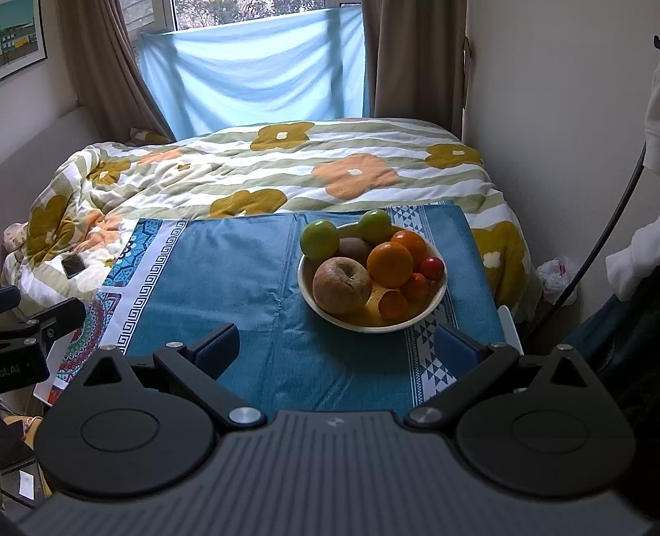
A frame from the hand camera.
(1) Of the two, the white bowl at pixel 438,298 and the plastic bag at pixel 559,278, which one is farther back?
Options: the white bowl | the plastic bag
Solution: the plastic bag
(2) Tell me how much more distant the blue patterned cloth at pixel 231,280 is than the big brownish apple at pixel 341,285.
Options: 2.2 inches | 4.3 inches | 8.7 inches | 17.5 inches
Solution: 4.3 inches
(3) Depth reading at the red tomato at pixel 432,267?
Options: 6.3 inches | 15.4 inches | 9.9 inches
Solution: 15.4 inches
(4) What depth does the camera see the kiwi at pixel 354,248 at?
Options: 17.3 inches | 33.7 inches
Solution: 17.3 inches
(5) Please estimate how far the kiwi at pixel 354,248 lies from the big brownish apple at pixel 341,285.
Options: 4.0 inches | 2.2 inches
Solution: 4.0 inches
(6) What's the range from the camera to the spot at pixel 523,318?
Options: 30.3 inches | 17.7 inches | 10.4 inches | 51.6 inches
Solution: 30.3 inches
(7) Distance of the spot at pixel 259,374 from the lens?
Options: 13.4 inches | 6.2 inches | 2.8 inches
Solution: 13.4 inches
